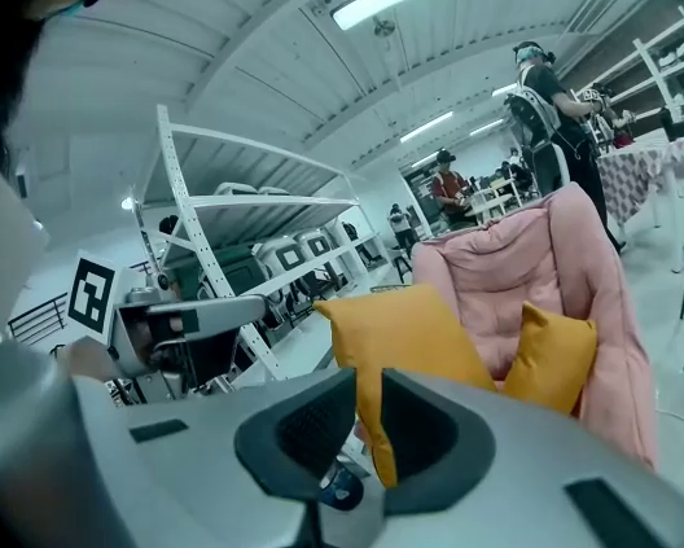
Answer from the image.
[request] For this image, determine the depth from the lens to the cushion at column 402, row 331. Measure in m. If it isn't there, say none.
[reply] 0.418
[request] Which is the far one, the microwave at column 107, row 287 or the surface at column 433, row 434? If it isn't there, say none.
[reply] none
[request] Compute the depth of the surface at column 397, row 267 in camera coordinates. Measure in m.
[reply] 2.339
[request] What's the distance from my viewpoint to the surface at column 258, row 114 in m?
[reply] 1.873
